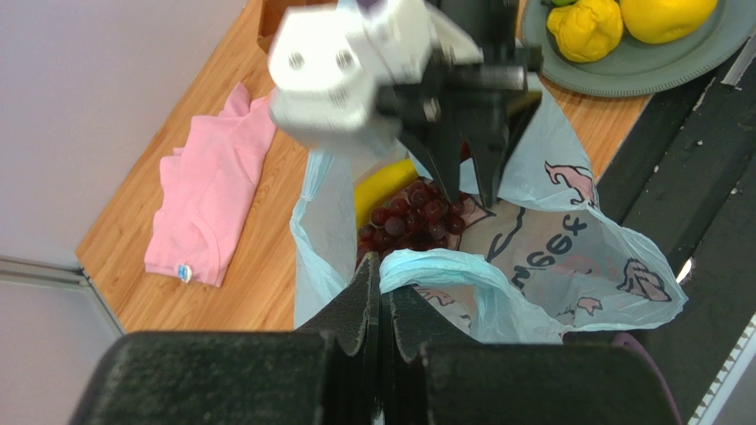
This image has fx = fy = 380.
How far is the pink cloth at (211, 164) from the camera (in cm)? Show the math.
Physical span: about 31.4 cm
Edges: (176, 276), (237, 84)
Apparent span = sqrt((237 - 176)^2 + (276 - 84)^2) = 201 px
Depth = focal length * physical span / apparent span = 380 * 31.4 / 201 = 59.4 cm
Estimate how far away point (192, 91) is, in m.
0.722
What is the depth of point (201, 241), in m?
0.563
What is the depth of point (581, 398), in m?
0.031
